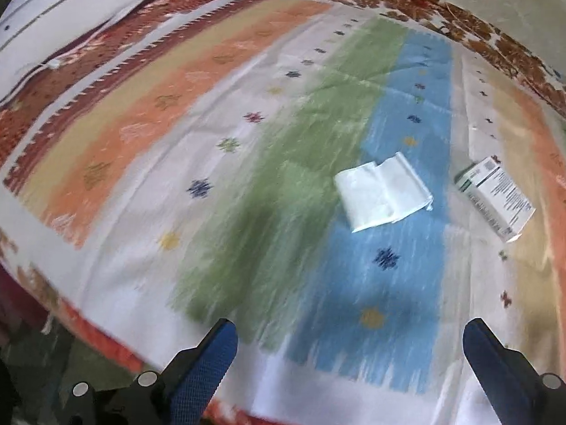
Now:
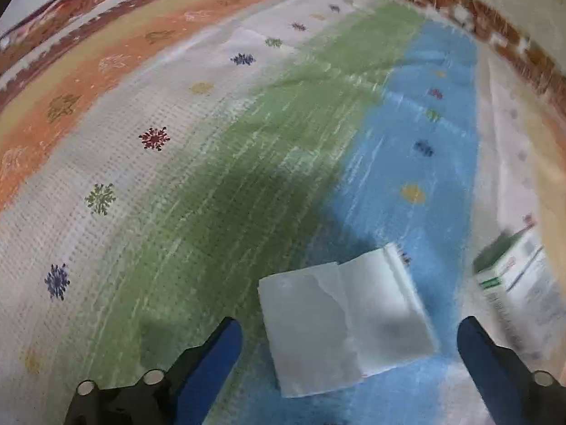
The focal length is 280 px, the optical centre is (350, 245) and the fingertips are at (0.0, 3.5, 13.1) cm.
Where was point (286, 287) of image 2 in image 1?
[350, 175]
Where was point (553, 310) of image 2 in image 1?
[518, 204]
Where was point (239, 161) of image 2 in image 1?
[310, 127]
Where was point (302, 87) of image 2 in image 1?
[335, 89]
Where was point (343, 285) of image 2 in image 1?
[380, 173]
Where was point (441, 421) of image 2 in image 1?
[449, 256]
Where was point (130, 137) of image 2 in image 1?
[238, 116]
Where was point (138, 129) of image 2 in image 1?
[241, 112]
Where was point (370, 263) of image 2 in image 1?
[392, 163]
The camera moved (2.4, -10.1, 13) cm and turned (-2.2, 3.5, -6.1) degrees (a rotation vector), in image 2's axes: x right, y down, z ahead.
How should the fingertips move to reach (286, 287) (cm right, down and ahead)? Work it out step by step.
Match in image 1: (350, 175)
Lens distortion: small
With the camera's turn undone = (350, 175) rotated by (2.2, -3.5, 6.1) degrees = (341, 163)
Disparity in y = 163 − 287 = -124 px
Pixels from centre = 163 − 245 = -82 px
Depth = (focal length × move down − pixels from centre × move ahead) / disparity = (280 × (-10.1) − (-82) × 13) / (-124) = (-2828 − (-1066)) / (-124) = -1762 / (-124) = 14.2 cm
Right of the camera = (x − centre x) × depth / focal length = (286 − 350) × 14.2 / 280 = -3.2 cm
Down from the camera = (y − centre y) × depth / focal length = (287 − 245) × 14.2 / 280 = 2.1 cm
Offset = (right, down, depth) − fingertips = (-3.2, 2.1, 14.2) − (0.0, 3.5, 13.1) = (-3.2, -1.4, 1.1) cm
Is that point where the fingertips would close? maybe
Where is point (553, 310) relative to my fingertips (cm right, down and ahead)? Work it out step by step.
Match in image 1: (518, 204)
Lens distortion: too large to triangulate
Depth ≈ 19.3 cm
Right of the camera ≈ 17.8 cm
Down from the camera ≈ 5.7 cm
Offset = (right, down, depth) − fingertips = (17.8, 5.7, 19.3) − (0.0, 3.5, 13.1) = (17.8, 2.2, 6.2) cm
Is that point where the fingertips would close? no
